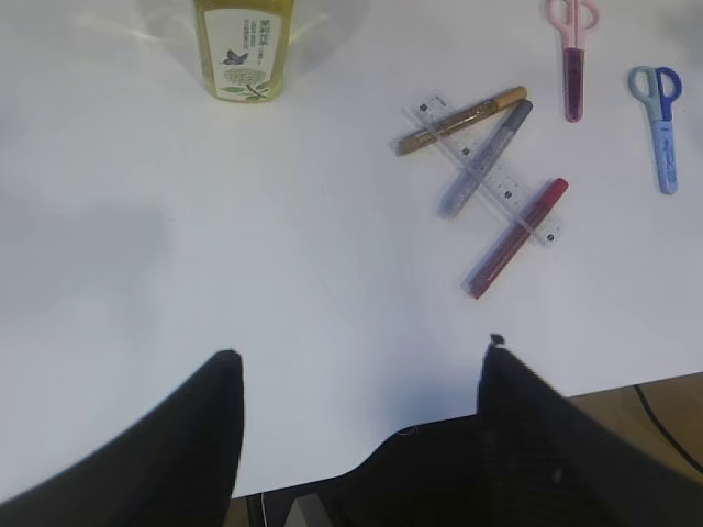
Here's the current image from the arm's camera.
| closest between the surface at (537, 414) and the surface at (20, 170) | The surface at (537, 414) |
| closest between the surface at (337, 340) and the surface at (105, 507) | The surface at (105, 507) |
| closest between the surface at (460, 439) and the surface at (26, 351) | The surface at (26, 351) |
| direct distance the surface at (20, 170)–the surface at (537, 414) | 40.4 cm |
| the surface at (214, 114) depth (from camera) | 41.9 cm |
